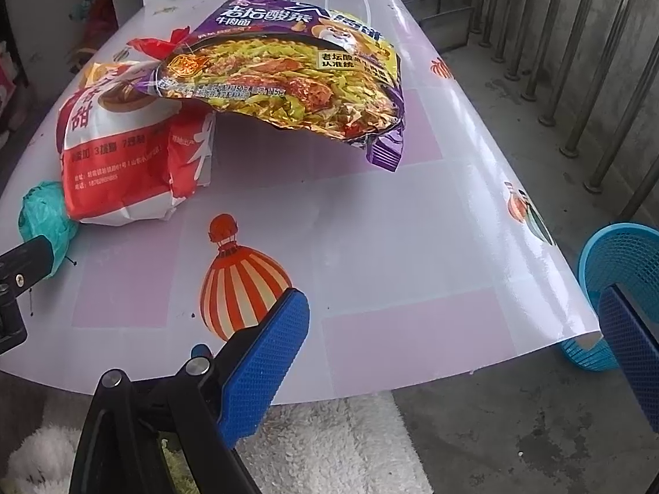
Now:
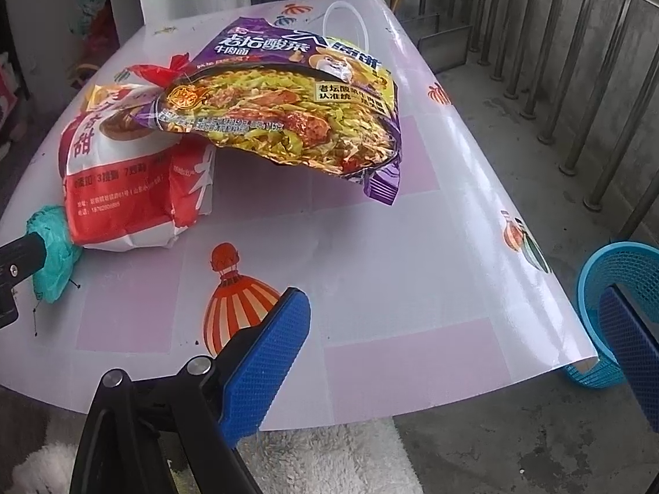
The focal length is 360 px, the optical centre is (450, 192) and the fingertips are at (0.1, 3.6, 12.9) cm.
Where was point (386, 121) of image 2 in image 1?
[389, 90]
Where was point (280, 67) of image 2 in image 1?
[282, 36]
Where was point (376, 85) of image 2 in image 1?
[378, 55]
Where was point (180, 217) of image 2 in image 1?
[178, 187]
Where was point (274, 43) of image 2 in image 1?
[276, 14]
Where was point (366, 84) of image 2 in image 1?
[369, 54]
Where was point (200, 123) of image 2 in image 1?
[201, 90]
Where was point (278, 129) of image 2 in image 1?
[280, 95]
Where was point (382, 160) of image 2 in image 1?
[385, 126]
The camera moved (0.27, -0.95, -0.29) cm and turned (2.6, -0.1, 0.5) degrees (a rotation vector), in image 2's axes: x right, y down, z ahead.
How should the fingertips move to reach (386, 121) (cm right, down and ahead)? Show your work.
Same point in image 1: (389, 90)
Lens distortion: too large to triangulate
Depth ≈ 23.3 cm
Right of the camera ≈ -4.3 cm
Down from the camera ≈ -4.7 cm
Offset = (right, down, depth) − fingertips = (-4.3, -4.7, 23.3) − (0.1, 3.6, 12.9) = (-4.4, -8.3, 10.4) cm
Is that point where the fingertips would close? no
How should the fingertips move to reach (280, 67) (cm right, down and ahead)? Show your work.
Same point in image 1: (282, 36)
Lens distortion: too large to triangulate
Depth ≈ 22.1 cm
Right of the camera ≈ -12.0 cm
Down from the camera ≈ -8.8 cm
Offset = (right, down, depth) − fingertips = (-12.0, -8.8, 22.1) − (0.1, 3.6, 12.9) = (-12.1, -12.4, 9.2) cm
Is that point where the fingertips would close? no
